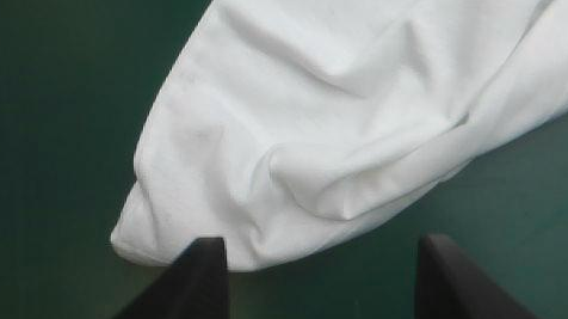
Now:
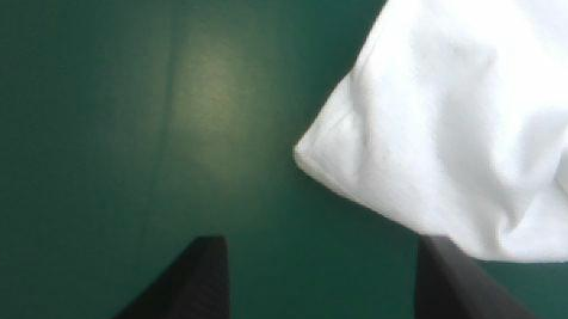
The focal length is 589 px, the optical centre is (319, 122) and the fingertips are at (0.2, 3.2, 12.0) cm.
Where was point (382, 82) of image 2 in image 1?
[154, 169]
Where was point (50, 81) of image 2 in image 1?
out of view
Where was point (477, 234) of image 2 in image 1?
[247, 253]
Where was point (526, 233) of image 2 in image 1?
[277, 239]
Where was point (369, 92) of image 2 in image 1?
[146, 178]
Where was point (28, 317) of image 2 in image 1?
out of view
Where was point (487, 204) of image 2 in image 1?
[244, 228]
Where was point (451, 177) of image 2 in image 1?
[222, 221]
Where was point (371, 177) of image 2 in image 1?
[164, 238]
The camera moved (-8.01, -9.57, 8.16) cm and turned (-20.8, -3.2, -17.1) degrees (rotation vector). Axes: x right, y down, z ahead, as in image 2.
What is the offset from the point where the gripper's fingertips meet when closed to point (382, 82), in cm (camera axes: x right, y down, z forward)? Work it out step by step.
Same point in image 1: (154, 169)
Lens distortion: small
With the camera's turn undone = (154, 169) rotated by (20.8, 3.2, 17.1) degrees = (207, -94)
Disparity in y = -94 − 82 = -176 px
Pixels from centre = -94 − 122 = -216 px
Depth = (focal length × move down − pixels from centre × move ahead) ÷ disparity = (589 × (-9.57) − (-216) × 8.16) ÷ (-176) = (-5636.73 − (-1762.56)) ÷ (-176) = -3874.17 ÷ (-176) = 22.0 cm
Right of the camera = (x − centre x) × depth ÷ focal length = (382 − 319) × 22.0 ÷ 589 = 2.4 cm
Down from the camera = (y − centre y) × depth ÷ focal length = (82 − 122) × 22.0 ÷ 589 = -1.5 cm
From the fingertips = (right, down, depth) − fingertips = (2.4, -1.5, 22.0) − (0.2, 3.2, 12.0) = (2.2, -4.7, 10.0) cm
Would the fingertips close on that exact spot? no
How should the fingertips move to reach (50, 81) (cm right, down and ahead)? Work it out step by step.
Same point in image 1: out of view, so can't triangulate
Depth ≈ 26.1 cm
Right of the camera = (x − centre x) × depth ÷ focal length = (50 − 319) × 26.1 ÷ 589 = -11.9 cm
Down from the camera = (y − centre y) × depth ÷ focal length = (81 − 122) × 26.1 ÷ 589 = -1.8 cm
From the fingertips = (right, down, depth) − fingertips = (-11.9, -1.8, 26.1) − (0.2, 3.2, 12.0) = (-12.1, -5.0, 14.1) cm
Would the fingertips close on that exact spot? no
